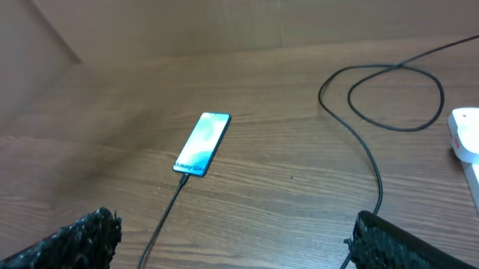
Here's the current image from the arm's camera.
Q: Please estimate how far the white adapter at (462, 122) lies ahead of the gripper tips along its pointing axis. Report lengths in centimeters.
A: 27.4 centimeters
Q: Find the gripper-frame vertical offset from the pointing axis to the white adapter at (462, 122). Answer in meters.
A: Down by 0.066 meters
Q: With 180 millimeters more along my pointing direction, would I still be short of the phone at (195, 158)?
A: Yep
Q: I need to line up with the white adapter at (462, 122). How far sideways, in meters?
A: Right by 0.344 meters
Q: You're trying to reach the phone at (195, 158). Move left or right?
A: Left
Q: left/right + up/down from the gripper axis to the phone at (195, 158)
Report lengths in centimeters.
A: Left by 8.7 centimeters, down by 17.7 centimeters
